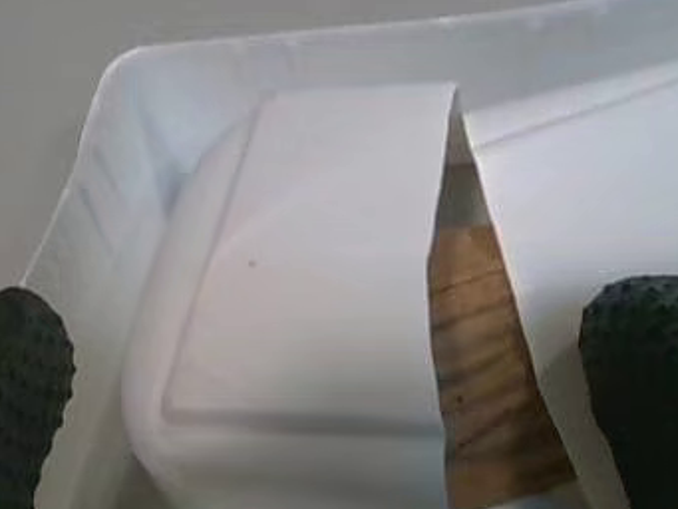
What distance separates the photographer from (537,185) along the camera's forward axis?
0.404 ft

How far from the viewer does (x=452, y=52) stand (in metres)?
0.132

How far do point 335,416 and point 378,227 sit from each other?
0.028 m

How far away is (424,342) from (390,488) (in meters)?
0.016

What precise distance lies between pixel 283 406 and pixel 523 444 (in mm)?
30

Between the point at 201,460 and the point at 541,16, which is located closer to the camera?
the point at 201,460

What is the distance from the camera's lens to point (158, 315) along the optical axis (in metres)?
0.104

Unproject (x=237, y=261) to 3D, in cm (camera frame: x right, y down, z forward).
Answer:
(-1.3, 0.1, 10.2)

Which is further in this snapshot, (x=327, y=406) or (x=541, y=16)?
(x=541, y=16)

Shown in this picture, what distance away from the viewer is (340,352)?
0.093 metres

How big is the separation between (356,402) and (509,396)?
0.077 ft

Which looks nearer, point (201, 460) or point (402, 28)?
point (201, 460)

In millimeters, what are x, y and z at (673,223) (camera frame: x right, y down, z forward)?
(45, -4, 114)

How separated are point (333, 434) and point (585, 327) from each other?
3.1 cm

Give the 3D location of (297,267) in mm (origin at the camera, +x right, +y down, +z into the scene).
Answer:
(-5, 2, 101)

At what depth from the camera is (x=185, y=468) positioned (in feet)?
0.299

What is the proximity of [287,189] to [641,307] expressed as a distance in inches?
1.86

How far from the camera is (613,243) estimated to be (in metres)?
0.114

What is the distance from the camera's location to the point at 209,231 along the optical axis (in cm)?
10.9

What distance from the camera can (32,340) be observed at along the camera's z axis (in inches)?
3.28

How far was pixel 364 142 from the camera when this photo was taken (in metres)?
0.118
